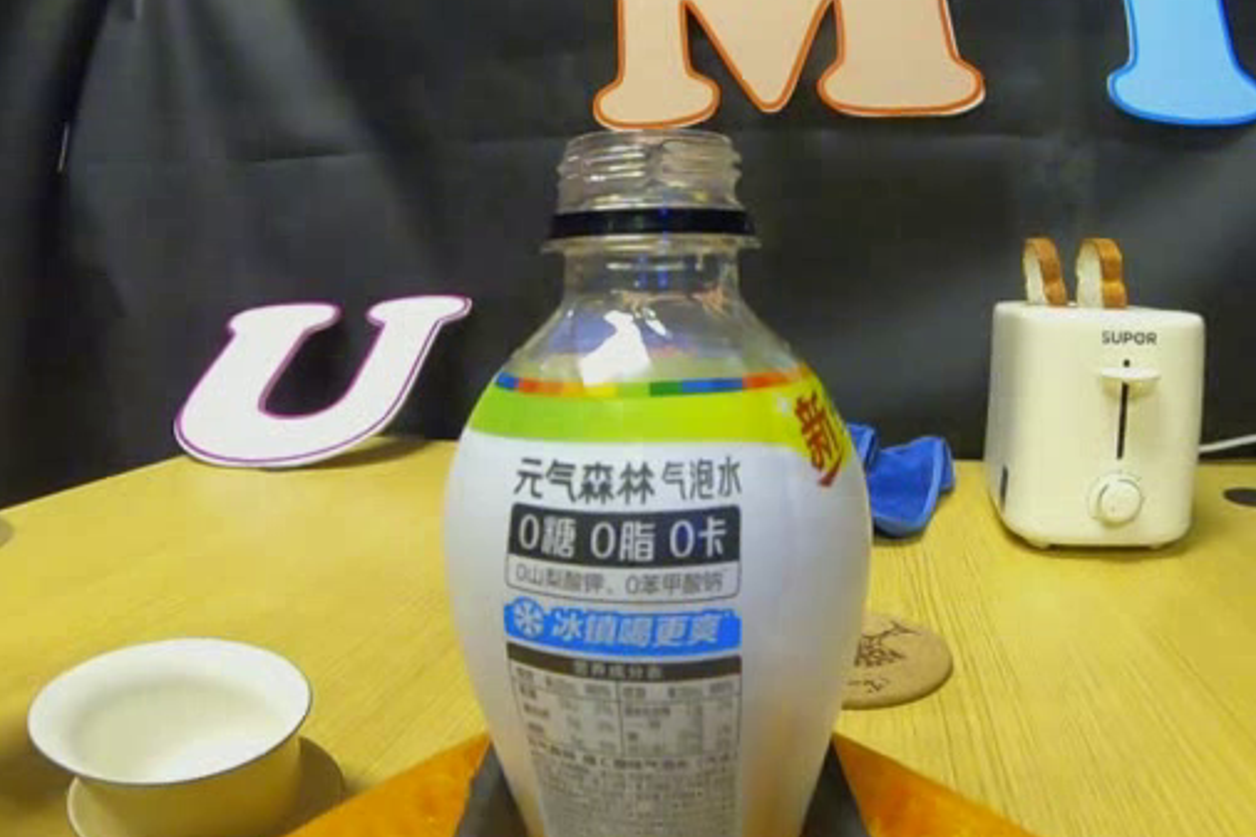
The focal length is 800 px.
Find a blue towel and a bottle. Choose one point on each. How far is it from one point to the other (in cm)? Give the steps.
Blue towel: pixel (912, 473), depth ≈ 61.6 cm
Bottle: pixel (656, 505), depth ≈ 9.0 cm
Difference in the image plane ≈ 20.5 cm
Depth difference = 61.6 − 9.0 = 52.6 cm
Straight-line distance = √(difference in the image plane² + depth difference²) = √(20.5² + 52.6²) = 56.5 cm
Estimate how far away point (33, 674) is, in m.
0.269
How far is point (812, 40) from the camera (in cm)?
66.5
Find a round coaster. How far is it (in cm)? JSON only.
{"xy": [899, 659], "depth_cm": 33.7}
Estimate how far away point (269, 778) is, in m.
0.175
